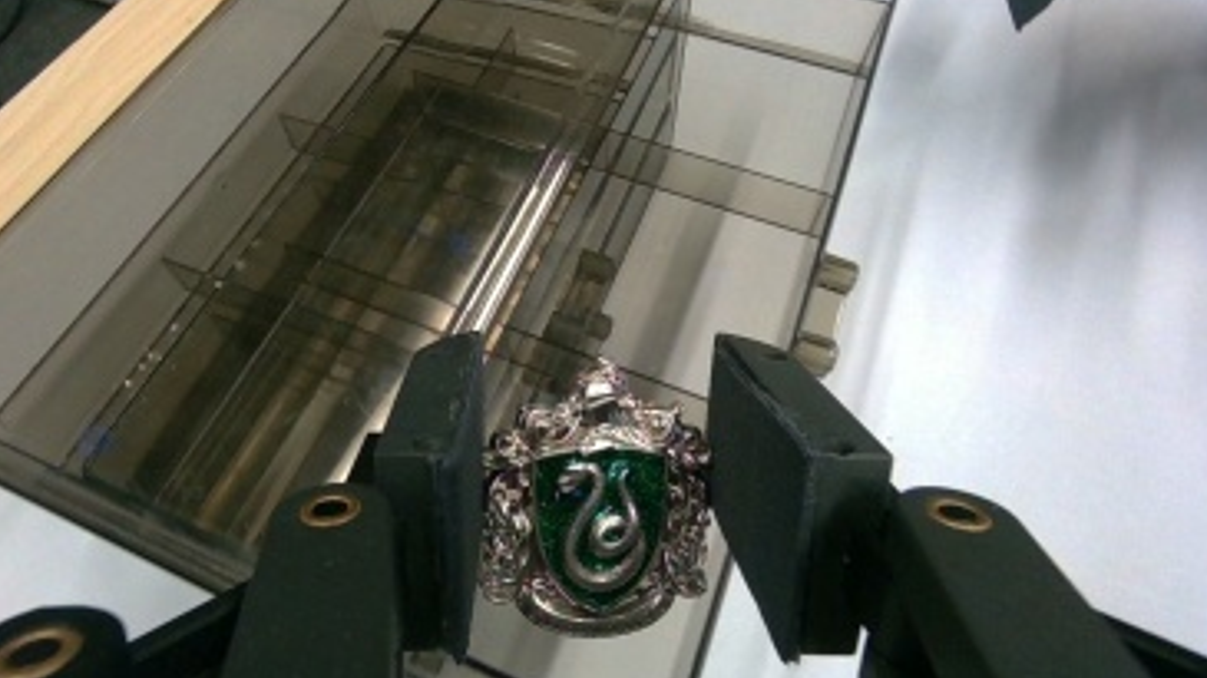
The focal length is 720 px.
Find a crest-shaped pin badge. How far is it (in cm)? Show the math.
Pixel: (600, 461)
Edges: (488, 492), (706, 504)
Span in pixels = sqrt((706 - 488)^2 + (504 - 492)^2) = 218 px
Physical span: about 2.8 cm
Depth = focal length * physical span / span in pixels = 720 * 2.8 / 218 = 9.2 cm
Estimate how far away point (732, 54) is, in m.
0.250
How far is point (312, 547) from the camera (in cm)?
6.4
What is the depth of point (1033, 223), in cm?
29.5
